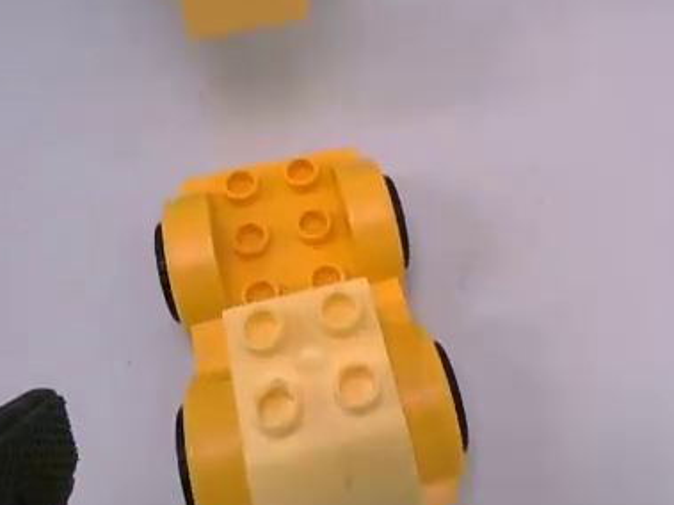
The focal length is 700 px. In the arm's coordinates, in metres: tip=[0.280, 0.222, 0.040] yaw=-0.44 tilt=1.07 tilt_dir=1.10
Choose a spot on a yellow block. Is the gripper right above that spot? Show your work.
Yellow block: pixel (329, 454)
Going straight down, the gripper lands at: (393, 497)
Error right in the picture ≈ -0.012 m
Error up in the picture ≈ 0.007 m
Picture right, in the arm's axes = (cos(yaw), sin(yaw)) = (cos(-0.44), sin(-0.44)) = (0.905, -0.426)
Picture up, in the arm's axes = (-sin(yaw), cos(yaw)) = (0.426, 0.905)
Move = error right × picture right + error up × picture up = -0.012 × (0.905, -0.426) + 0.007 × (0.426, 0.905) = (-0.008, 0.011) m
Goal = tip + move = (0.280, 0.222) + (-0.008, 0.011) = (0.272, 0.233) m
Length of the move = √((-0.008)² + 0.011²) = 0.014 m
Lined up (within 0.02 m)? 0.014 < 0.02, so yes
